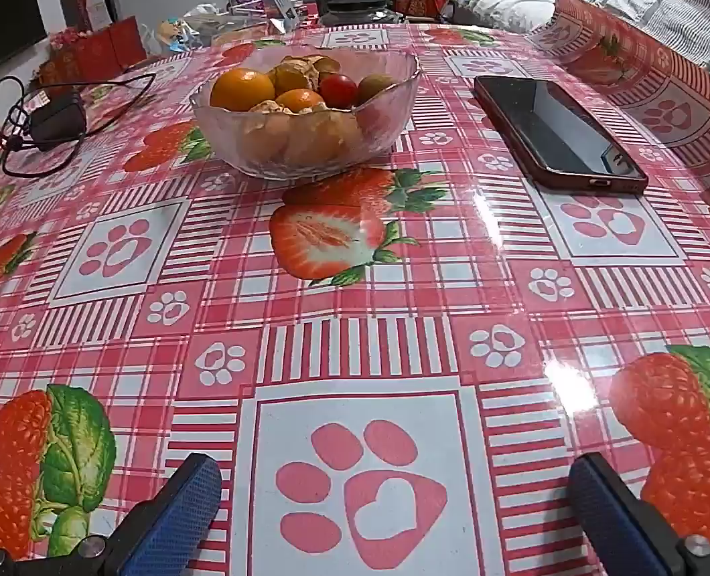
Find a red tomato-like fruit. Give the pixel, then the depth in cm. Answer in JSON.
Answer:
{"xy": [338, 89], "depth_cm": 21.4}

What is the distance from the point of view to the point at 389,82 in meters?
0.217

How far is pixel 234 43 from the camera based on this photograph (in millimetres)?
477

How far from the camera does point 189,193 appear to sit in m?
0.218

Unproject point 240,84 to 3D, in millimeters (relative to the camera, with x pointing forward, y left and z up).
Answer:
(206, 65, 116)

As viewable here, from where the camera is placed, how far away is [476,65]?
0.350 m

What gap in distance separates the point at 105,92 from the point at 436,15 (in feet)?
6.778

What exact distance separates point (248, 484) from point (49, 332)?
0.134 m

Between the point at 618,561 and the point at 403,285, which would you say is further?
the point at 403,285

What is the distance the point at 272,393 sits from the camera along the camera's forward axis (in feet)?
0.418

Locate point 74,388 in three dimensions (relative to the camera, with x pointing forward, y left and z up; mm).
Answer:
(136, 115, -36)

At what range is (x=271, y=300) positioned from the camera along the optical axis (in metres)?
0.155

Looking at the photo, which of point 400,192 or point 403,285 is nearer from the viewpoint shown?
point 403,285

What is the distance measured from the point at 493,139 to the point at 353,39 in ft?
0.972

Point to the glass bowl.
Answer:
(307, 110)

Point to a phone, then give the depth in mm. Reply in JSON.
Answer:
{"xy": [561, 133], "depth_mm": 222}

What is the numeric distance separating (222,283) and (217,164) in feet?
0.356

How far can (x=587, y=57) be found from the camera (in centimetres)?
34.6

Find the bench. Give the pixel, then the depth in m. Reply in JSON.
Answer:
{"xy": [404, 287], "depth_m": 0.154}

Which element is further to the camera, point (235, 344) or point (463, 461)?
point (235, 344)

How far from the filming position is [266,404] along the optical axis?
12.5 centimetres
